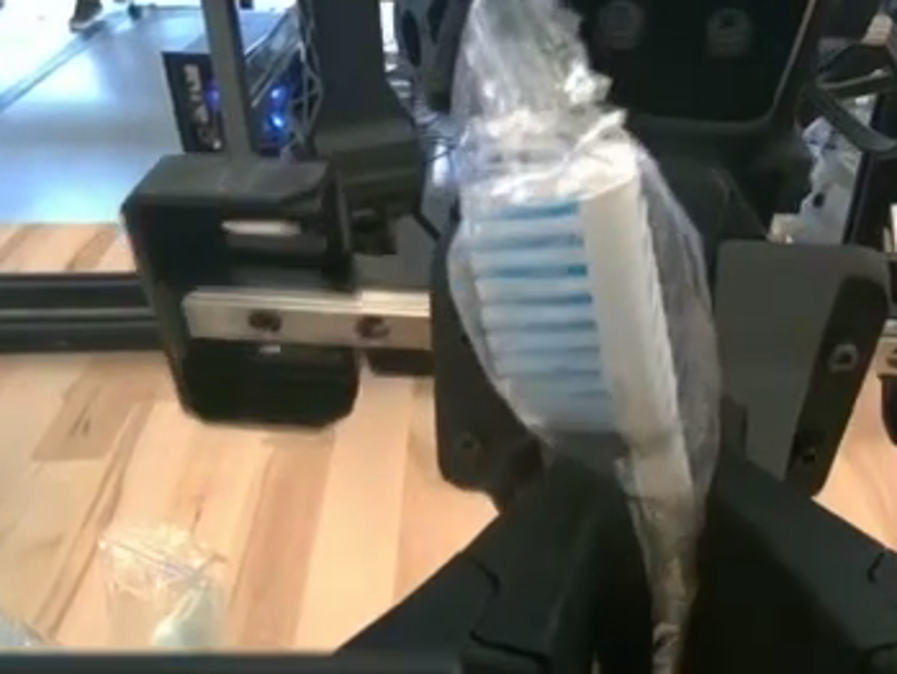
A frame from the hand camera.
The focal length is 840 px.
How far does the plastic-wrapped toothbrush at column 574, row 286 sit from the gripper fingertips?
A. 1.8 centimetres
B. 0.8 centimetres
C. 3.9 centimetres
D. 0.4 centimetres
C.

